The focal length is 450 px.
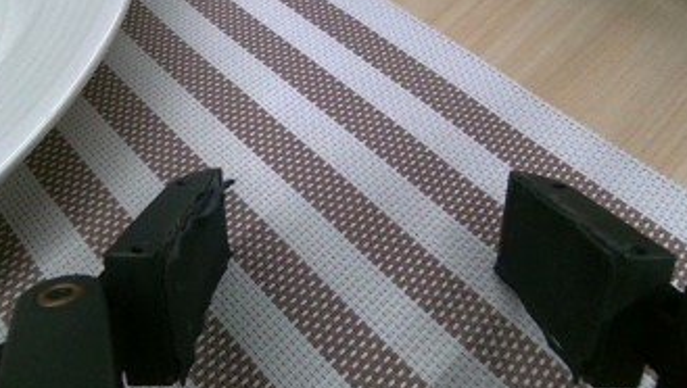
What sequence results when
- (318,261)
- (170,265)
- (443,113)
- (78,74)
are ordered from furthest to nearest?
(443,113) > (318,261) > (78,74) > (170,265)

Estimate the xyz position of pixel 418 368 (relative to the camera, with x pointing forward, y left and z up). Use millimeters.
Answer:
(95, -15, -36)

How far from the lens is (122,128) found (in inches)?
4.80

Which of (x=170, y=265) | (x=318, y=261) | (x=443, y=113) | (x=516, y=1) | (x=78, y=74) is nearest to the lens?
(x=170, y=265)

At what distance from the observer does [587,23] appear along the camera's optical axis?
0.482 feet

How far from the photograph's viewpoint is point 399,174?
117mm

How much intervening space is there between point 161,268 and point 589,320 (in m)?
0.062

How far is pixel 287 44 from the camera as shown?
139 millimetres

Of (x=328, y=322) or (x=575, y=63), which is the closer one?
(x=328, y=322)

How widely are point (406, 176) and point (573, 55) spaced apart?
0.070 m

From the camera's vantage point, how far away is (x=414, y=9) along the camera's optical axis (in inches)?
5.84

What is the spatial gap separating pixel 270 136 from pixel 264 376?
60 mm

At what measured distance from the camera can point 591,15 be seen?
0.488ft

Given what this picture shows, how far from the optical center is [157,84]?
13.0cm

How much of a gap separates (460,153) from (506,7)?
0.063 metres

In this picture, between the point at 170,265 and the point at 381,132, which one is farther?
the point at 381,132

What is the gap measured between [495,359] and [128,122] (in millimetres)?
110

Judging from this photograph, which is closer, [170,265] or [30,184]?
[170,265]

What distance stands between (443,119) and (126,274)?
0.304ft

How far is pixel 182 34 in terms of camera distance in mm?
140

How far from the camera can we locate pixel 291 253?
106 millimetres

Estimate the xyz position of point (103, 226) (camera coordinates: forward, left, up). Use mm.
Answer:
(108, 58, -8)

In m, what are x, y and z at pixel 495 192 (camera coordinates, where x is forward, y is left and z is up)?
(0.116, -0.038, 0.000)
